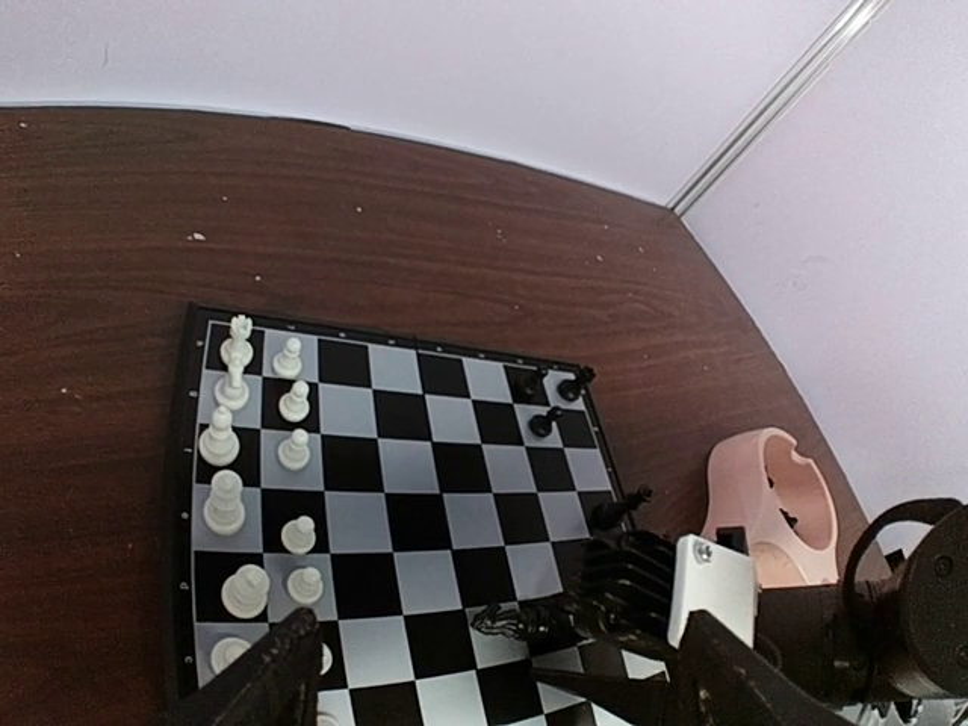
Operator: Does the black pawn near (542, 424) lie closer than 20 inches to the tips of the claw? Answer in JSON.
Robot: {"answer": true}
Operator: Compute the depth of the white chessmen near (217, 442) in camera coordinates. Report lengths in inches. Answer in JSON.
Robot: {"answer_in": 8.1}
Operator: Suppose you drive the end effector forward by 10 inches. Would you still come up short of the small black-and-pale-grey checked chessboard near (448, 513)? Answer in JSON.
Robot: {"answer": false}
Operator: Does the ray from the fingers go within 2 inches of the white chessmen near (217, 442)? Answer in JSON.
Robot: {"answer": false}
